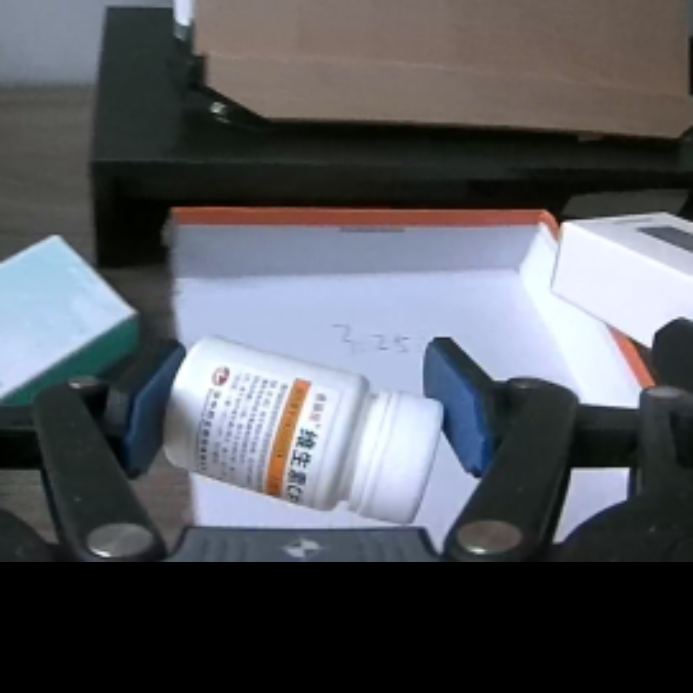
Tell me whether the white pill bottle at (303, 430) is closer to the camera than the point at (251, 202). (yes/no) yes
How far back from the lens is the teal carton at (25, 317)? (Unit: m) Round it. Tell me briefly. Roughly 0.26 metres from the viewpoint.
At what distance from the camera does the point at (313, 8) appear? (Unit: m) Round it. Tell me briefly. Maybe 0.32 metres.
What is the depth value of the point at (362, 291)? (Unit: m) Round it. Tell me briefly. Around 0.36 metres.
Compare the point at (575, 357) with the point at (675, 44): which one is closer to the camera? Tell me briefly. Should be the point at (575, 357).
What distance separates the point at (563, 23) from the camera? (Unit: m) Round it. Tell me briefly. It's roughly 0.38 metres from the lens.
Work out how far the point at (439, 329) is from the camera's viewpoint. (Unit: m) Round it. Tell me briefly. Its depth is about 0.35 metres.
